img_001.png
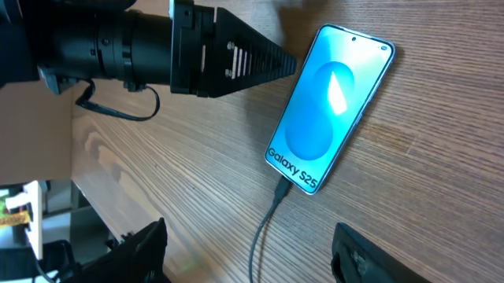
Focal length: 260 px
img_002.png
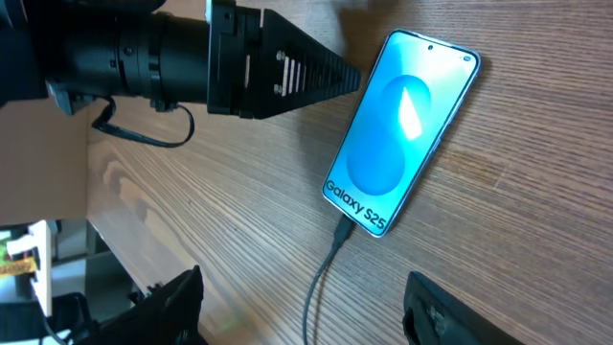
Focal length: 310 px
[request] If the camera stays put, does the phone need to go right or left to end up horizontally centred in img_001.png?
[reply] Left
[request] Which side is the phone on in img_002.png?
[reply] Right
